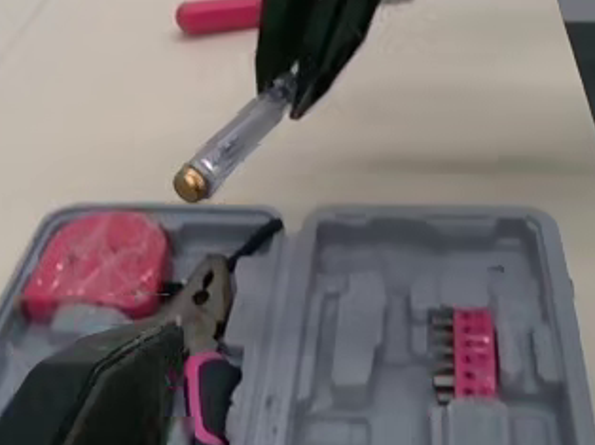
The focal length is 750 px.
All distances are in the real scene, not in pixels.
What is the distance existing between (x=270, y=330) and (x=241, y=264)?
0.145ft

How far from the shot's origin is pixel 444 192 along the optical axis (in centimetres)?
39.0

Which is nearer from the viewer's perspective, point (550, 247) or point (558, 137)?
point (550, 247)

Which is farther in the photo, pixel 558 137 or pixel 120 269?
pixel 558 137

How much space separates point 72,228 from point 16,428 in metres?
0.302

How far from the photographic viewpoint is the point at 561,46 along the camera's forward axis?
1.609ft

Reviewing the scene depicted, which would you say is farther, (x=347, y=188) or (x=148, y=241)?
(x=347, y=188)

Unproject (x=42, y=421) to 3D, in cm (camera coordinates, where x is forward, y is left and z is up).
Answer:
(6.9, 2.3, -1.8)

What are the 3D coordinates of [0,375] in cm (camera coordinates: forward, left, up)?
(31.4, 12.0, -6.3)

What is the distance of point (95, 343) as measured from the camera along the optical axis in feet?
0.279

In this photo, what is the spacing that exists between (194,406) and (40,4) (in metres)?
0.422

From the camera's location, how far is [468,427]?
0.260m

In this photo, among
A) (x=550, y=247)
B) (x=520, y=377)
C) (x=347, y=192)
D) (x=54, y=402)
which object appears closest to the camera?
(x=54, y=402)

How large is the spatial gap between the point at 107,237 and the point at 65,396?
28.8 centimetres

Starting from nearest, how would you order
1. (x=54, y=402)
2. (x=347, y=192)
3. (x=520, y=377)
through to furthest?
(x=54, y=402) < (x=520, y=377) < (x=347, y=192)

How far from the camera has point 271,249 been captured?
340 mm

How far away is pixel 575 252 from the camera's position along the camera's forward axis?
346 millimetres

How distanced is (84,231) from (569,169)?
0.822 ft

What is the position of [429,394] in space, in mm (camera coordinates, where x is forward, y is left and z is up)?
(287, -52, -69)

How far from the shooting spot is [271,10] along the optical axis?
0.928 ft

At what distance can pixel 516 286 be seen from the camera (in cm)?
32.0

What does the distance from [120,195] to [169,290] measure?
91 mm

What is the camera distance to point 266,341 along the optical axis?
299mm
